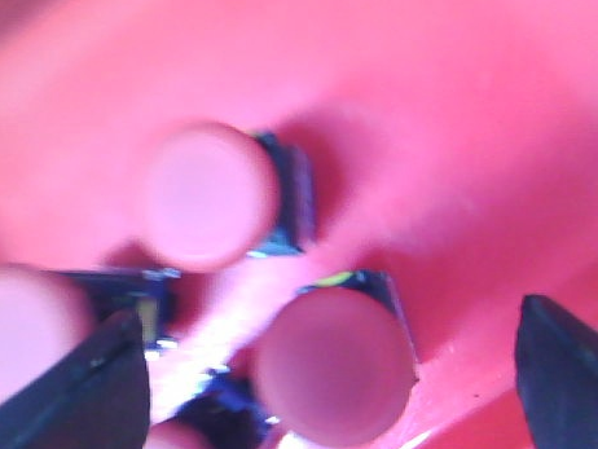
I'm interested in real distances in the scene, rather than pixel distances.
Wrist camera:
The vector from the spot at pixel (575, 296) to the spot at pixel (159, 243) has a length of 13.9 cm.
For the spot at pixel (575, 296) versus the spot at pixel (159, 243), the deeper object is the spot at pixel (575, 296).
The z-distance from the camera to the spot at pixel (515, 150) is 21.7 cm.
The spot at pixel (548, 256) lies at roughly 21.5 cm from the camera.
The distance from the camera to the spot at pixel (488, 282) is 21.8 cm.
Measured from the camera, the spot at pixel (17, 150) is 25.1 cm away.
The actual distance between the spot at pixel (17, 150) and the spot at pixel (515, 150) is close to 18.7 cm.
